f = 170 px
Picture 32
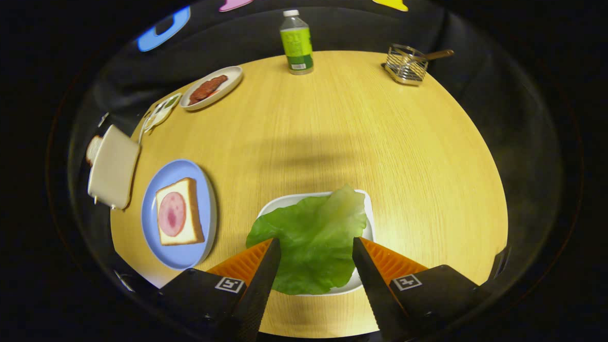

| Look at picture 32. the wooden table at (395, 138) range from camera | 23.4cm. |
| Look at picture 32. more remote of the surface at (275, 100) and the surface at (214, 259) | The surface at (275, 100). |
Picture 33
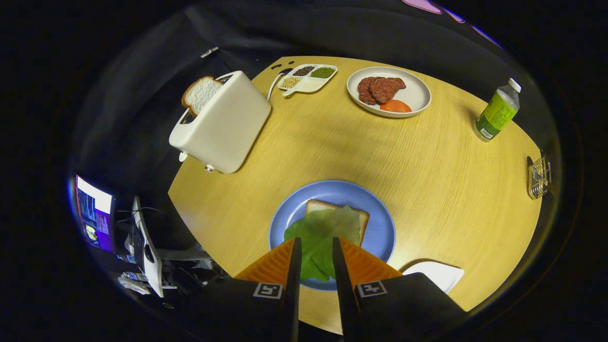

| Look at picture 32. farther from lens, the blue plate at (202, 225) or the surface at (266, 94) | The surface at (266, 94). |
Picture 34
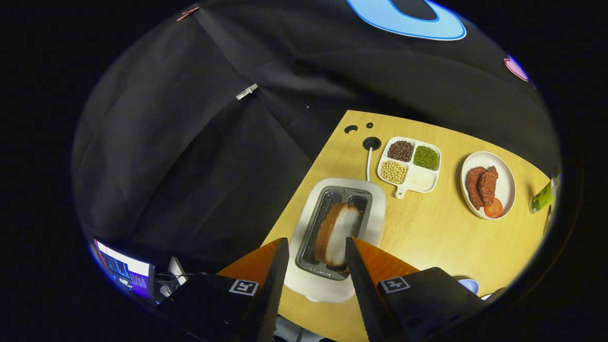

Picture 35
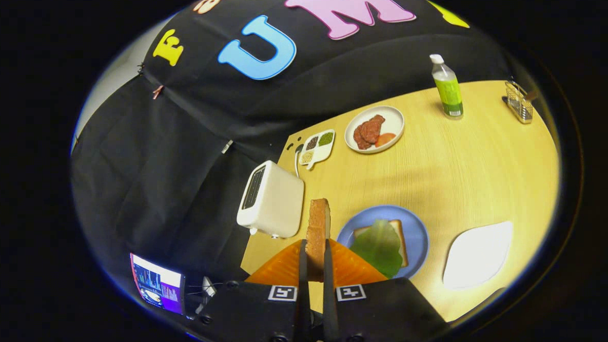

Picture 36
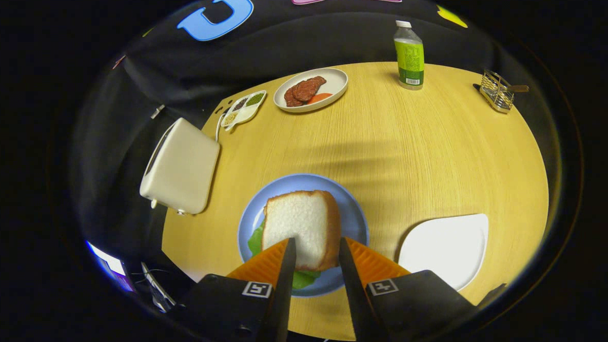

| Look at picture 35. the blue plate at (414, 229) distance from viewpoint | 25.2cm. |
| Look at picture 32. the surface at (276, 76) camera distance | 36.8cm. |
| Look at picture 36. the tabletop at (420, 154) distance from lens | 21.9cm. |
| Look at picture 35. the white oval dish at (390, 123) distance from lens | 46.2cm. |
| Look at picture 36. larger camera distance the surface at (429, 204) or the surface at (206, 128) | The surface at (206, 128). |
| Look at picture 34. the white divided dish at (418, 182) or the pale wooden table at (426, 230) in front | The pale wooden table. |
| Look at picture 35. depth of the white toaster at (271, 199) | 44.3cm. |
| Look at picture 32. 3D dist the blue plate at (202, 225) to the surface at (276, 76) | 41.2cm. |
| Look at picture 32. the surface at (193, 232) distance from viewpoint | 19.1cm. |
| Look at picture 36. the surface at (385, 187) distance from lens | 22.3cm. |
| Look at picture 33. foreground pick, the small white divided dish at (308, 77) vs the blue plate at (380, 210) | The blue plate. |
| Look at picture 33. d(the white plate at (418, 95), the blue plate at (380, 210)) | 34.2cm. |
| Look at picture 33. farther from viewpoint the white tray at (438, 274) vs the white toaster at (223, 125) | The white toaster. |
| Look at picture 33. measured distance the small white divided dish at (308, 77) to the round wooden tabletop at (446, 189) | 48.2cm. |
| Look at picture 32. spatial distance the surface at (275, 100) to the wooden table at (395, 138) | 24.3cm. |
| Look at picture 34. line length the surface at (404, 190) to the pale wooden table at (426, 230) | 12.5cm. |
